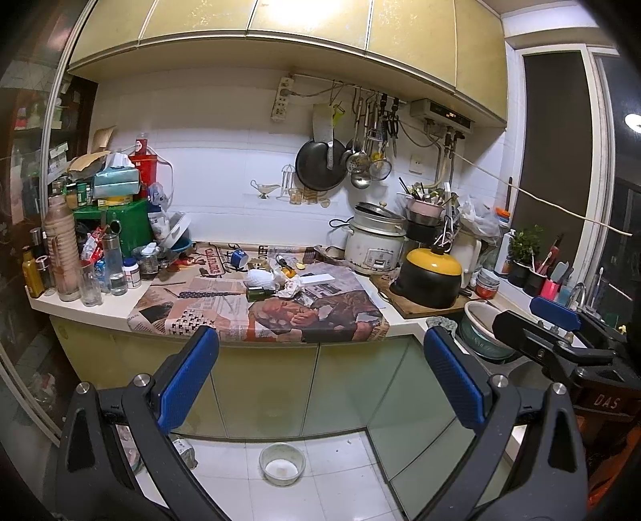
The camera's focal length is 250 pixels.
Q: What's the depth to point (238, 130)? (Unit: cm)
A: about 88.8 centimetres
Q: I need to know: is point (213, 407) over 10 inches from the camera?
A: yes
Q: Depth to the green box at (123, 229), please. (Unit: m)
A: about 0.640 metres
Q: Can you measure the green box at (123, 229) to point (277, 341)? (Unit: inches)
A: about 25.4 inches
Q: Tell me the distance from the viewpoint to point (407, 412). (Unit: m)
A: about 0.736 metres
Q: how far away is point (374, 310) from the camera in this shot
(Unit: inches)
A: about 30.5 inches
